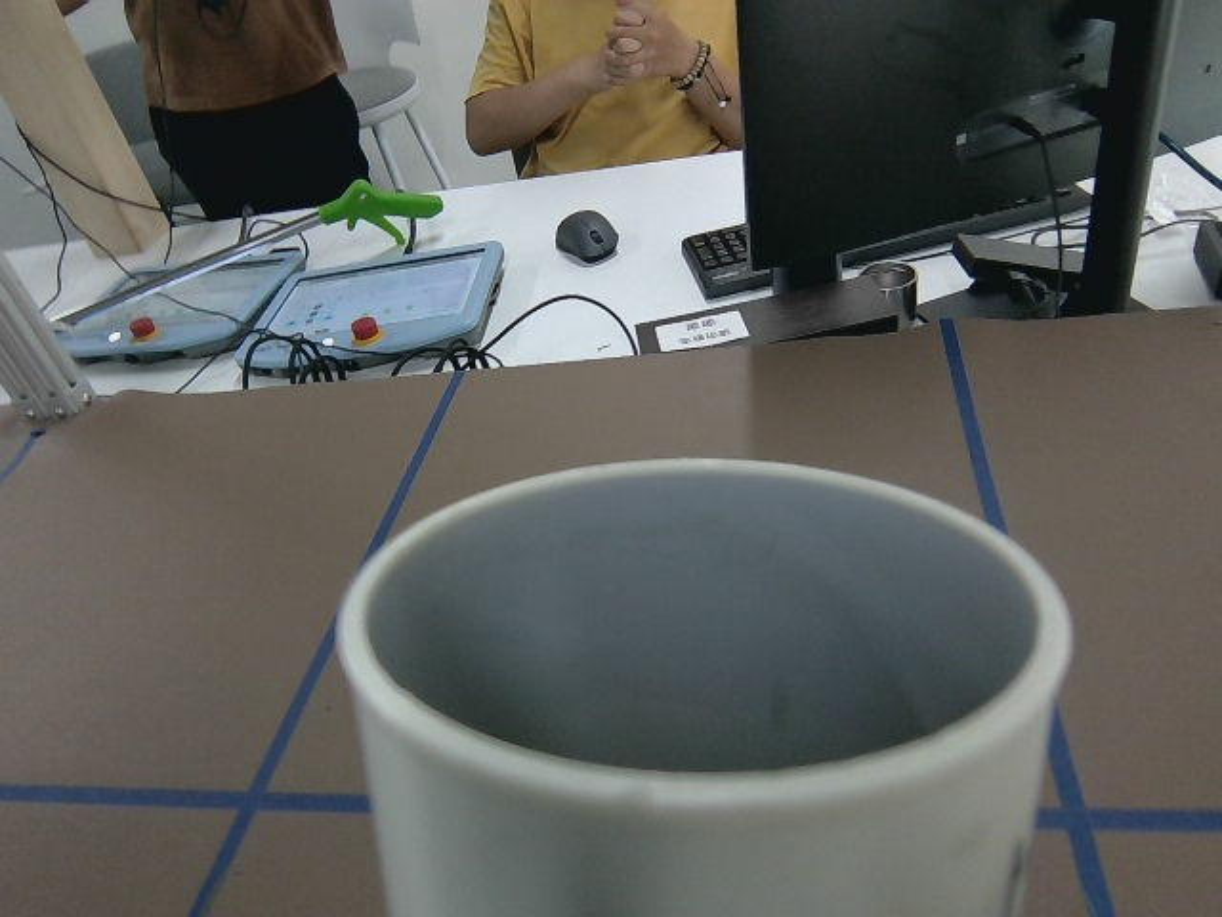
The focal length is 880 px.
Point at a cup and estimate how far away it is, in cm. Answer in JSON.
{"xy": [676, 686], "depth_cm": 13.2}
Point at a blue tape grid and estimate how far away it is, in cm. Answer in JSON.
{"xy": [1072, 816], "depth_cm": 38.1}
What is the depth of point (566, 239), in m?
1.140
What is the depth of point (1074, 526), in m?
0.506
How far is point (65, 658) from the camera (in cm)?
57.8
